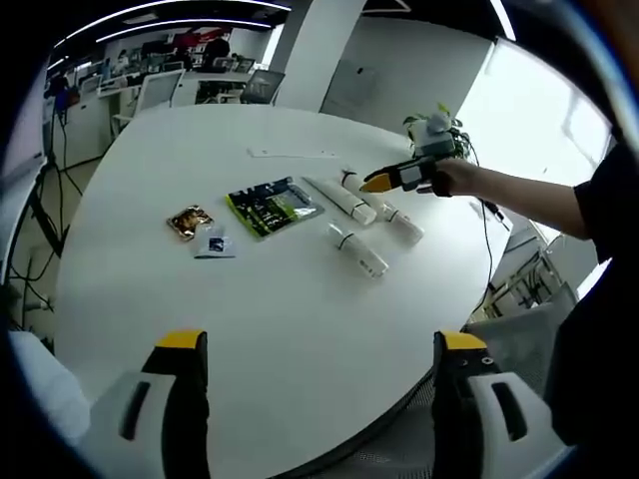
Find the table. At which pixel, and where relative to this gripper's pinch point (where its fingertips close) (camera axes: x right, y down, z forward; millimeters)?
[299, 329], offset (-27, 57, 111)

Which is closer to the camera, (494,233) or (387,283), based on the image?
(387,283)

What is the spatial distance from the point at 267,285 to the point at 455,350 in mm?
230

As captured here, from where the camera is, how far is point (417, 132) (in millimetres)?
284

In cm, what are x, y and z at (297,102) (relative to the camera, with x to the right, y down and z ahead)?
(-37.1, -191.6, 247.8)

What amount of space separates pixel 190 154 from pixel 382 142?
947 millimetres

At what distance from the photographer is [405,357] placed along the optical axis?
245 mm

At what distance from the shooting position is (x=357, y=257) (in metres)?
0.33

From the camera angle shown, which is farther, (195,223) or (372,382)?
(195,223)

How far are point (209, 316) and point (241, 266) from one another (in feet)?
0.27

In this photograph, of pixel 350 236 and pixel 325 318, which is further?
pixel 350 236

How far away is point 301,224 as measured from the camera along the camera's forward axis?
362 mm

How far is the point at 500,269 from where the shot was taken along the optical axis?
1745 mm

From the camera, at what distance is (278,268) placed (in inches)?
11.22

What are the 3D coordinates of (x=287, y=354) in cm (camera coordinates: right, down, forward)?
(-4.1, 12.9, 20.8)

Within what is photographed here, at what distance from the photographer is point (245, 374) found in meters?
0.18

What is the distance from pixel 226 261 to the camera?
26.3 cm

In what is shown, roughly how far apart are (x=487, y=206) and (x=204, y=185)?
60.84 inches
